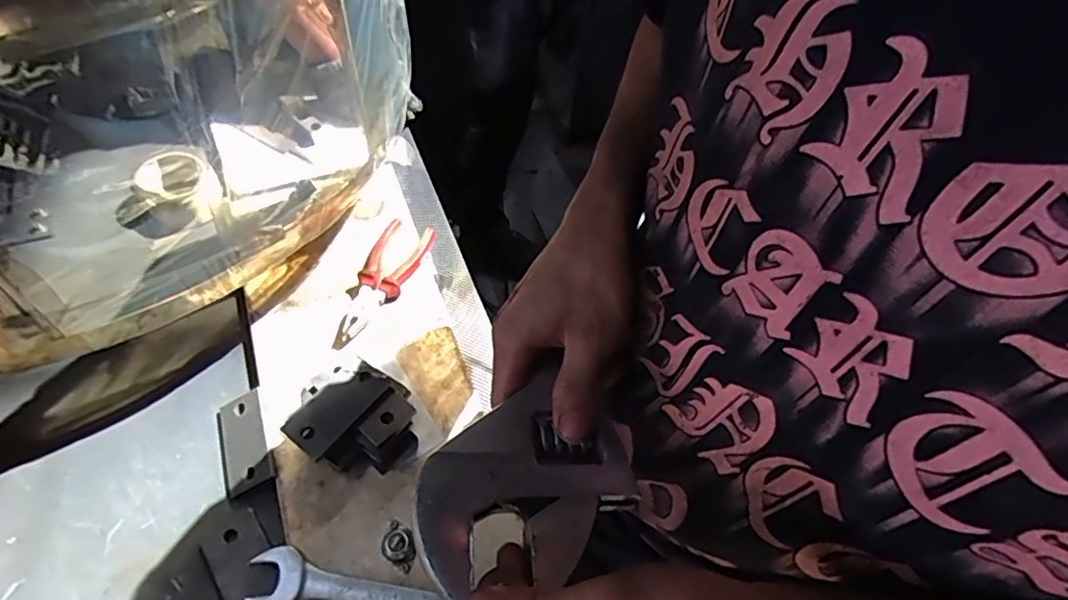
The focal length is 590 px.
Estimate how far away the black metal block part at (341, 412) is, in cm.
57.0
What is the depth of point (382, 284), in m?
0.68
